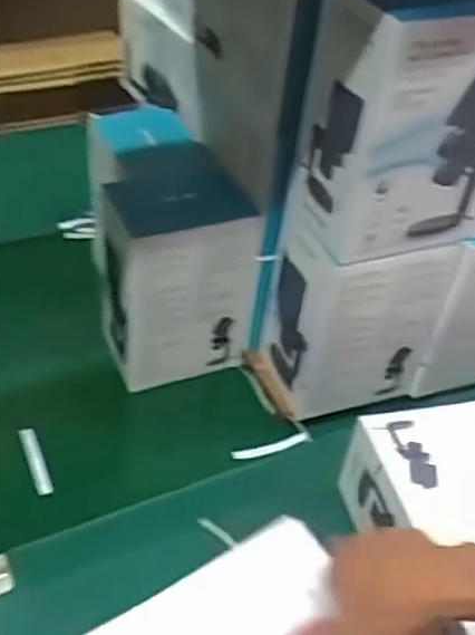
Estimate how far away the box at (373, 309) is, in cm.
82.8
